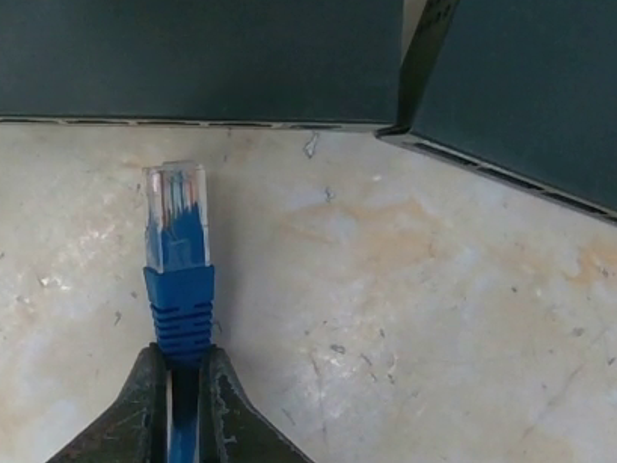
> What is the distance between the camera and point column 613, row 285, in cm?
16.2 centimetres.
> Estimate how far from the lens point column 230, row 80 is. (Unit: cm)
12.0 centimetres.
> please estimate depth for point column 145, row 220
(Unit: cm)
14.4 centimetres.
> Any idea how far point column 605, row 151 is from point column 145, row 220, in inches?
3.7 inches.
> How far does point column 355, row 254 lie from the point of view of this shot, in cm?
15.2 centimetres.
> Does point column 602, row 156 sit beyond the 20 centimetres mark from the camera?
Nope.
